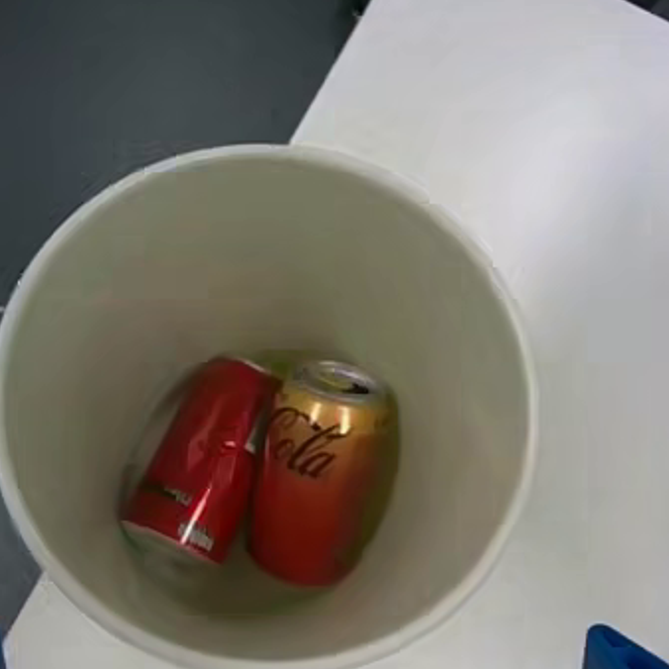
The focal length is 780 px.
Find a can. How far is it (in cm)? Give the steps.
Position in the image: (321, 466)
Endpoints: (296, 584), (351, 367)
Size in pixels = √((351 − 296)² + (584 − 367)²) = 224 px
True size ≈ 12.4 cm
Depth = focal length × true size / size in pixels = 780 × 12.4 / 224 = 43.2 cm
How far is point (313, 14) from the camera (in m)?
1.538
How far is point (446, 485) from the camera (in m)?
0.371
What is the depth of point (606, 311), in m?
0.583
